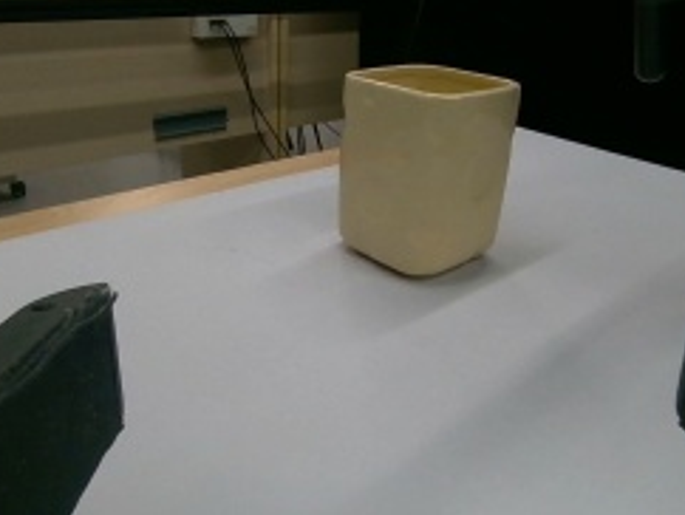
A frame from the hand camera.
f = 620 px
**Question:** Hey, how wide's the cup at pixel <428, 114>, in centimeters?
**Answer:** 9.7 cm

